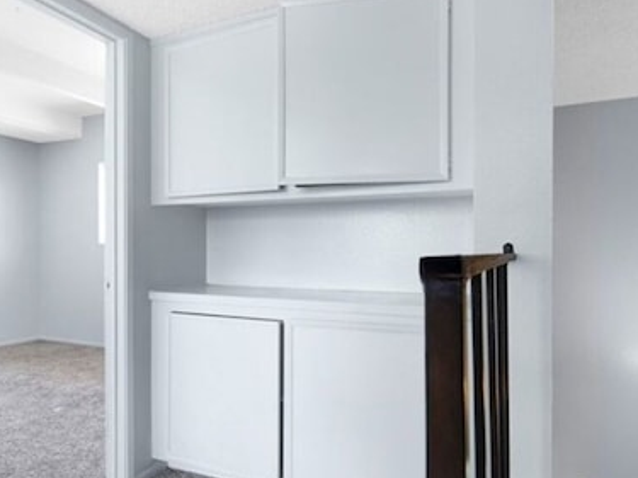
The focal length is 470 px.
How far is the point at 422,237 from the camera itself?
216 centimetres

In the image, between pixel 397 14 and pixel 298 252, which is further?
pixel 298 252

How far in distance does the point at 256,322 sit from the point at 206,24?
137 centimetres

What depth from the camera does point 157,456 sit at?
7.32ft

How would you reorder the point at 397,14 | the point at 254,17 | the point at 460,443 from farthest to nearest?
the point at 254,17, the point at 397,14, the point at 460,443

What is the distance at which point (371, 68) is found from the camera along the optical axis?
179cm

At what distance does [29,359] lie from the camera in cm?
447

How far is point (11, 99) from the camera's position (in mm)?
4249

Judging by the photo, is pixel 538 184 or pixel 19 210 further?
pixel 19 210

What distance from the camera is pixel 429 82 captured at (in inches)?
67.0

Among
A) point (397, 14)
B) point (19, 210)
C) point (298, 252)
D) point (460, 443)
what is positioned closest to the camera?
point (460, 443)

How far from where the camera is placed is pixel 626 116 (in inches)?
124

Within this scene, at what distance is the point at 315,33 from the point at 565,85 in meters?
1.87

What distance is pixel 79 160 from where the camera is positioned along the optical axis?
529 cm

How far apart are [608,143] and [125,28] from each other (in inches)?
120

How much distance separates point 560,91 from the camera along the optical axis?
3027mm

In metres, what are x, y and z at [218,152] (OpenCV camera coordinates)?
(-0.46, -0.40, 2.16)

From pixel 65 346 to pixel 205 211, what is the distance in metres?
3.50

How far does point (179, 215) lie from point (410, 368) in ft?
4.73

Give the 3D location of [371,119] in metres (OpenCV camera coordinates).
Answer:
(0.20, -0.45, 1.79)

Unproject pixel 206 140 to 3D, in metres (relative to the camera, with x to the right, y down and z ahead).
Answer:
(-0.52, -0.46, 2.19)

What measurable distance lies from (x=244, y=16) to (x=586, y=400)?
3162mm
